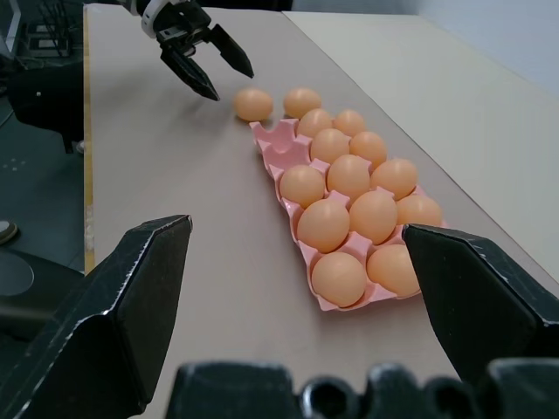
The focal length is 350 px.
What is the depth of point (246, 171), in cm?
37.1
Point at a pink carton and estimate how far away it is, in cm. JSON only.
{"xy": [284, 150], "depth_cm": 37.1}
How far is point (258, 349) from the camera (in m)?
0.233
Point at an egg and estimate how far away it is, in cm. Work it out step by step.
Location: (338, 277)
Opposite edges: (314, 265), (364, 290)
Size in the image = sqrt((364 - 314)^2 + (290 - 265)^2) = 56 px
True size: about 3.9 cm
Distance = focal length * true size / size in the image = 350 * 3.9 / 56 = 24.4 cm
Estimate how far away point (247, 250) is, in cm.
29.5
